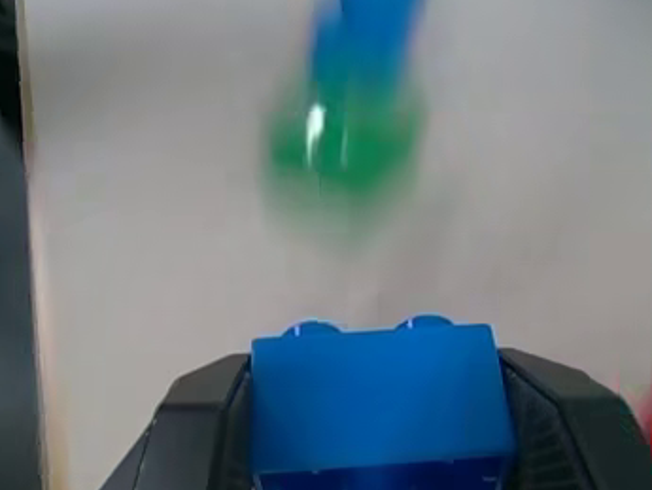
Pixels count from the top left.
What is the distance between the camera and the blue block at 380,415? Round it. Use a full sentence. The estimated depth of the blue block at 380,415 from the camera is 4 inches.
Depth to the surface at 624,455, please. Round it. Use a full sentence. The estimated depth of the surface at 624,455 from the camera is 3 inches.
Camera-to-surface at 31,146 range? Round it. Use a full sentence. The surface at 31,146 sits 9 inches from the camera.
What's the depth of the surface at 284,430 in this frame? Round it. Use a full sentence. The surface at 284,430 appears at a camera distance of 4 inches.
How far is it from the surface at 51,262 over to the surface at 624,455? Round it. Use a full sentence. The straight-line distance between the surface at 51,262 and the surface at 624,455 is 7 inches.
